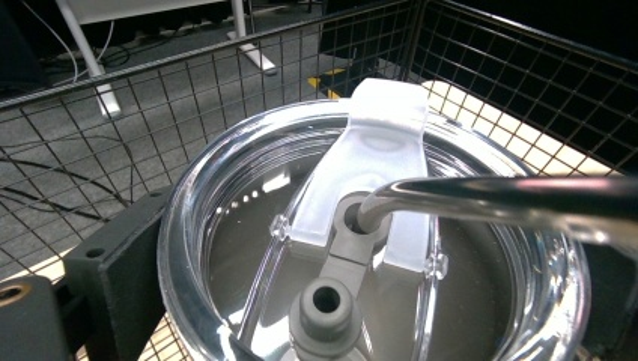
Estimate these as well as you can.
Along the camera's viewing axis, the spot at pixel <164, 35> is 190.5 cm out.
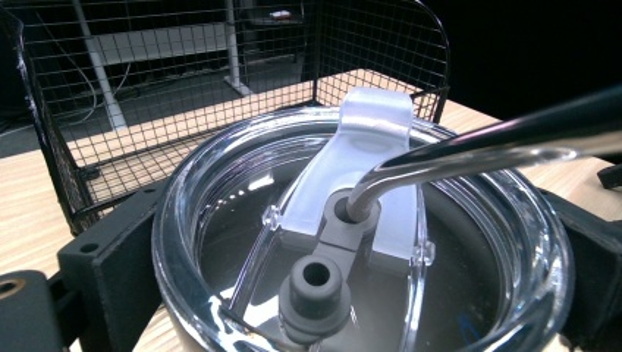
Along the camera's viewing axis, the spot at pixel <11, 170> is 34.0 cm out.
